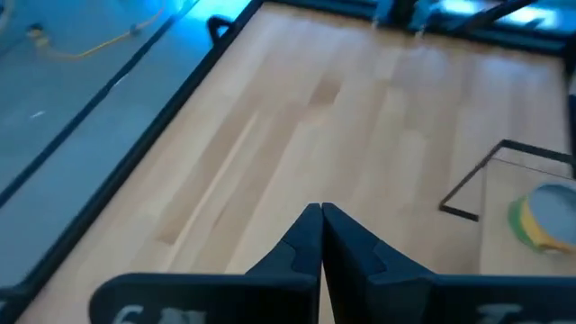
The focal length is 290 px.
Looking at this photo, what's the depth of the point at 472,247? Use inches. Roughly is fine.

17 in

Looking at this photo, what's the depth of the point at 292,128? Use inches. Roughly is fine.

22 in

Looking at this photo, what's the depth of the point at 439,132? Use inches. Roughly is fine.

21 in

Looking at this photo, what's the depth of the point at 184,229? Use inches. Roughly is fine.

18 in

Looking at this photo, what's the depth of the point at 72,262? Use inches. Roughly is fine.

18 in

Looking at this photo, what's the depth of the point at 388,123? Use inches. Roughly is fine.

22 in

